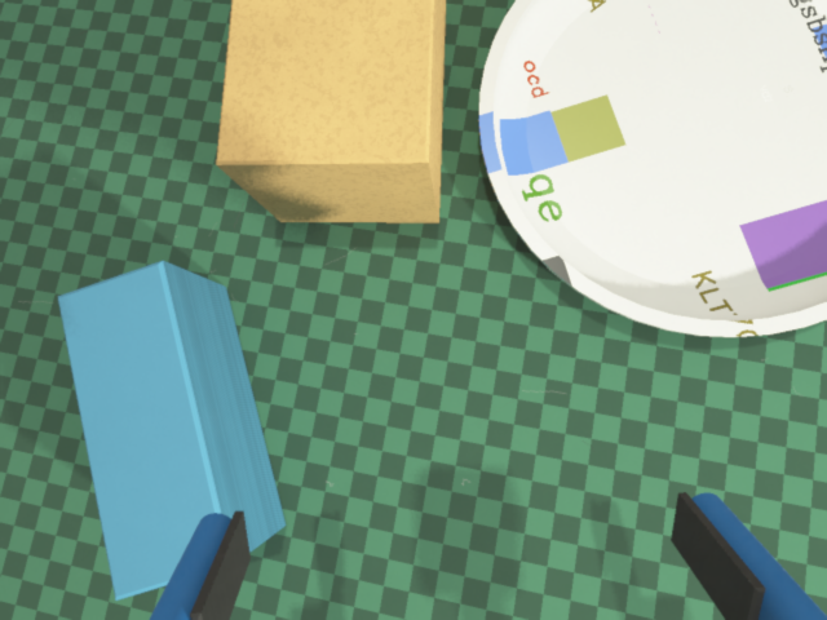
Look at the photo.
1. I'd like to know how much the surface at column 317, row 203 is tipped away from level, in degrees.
90°
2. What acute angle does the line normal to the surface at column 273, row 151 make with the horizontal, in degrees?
90°
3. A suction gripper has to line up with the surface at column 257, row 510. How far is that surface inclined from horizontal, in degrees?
90°
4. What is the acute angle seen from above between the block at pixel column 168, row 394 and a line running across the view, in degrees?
73°
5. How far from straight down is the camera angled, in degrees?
10°
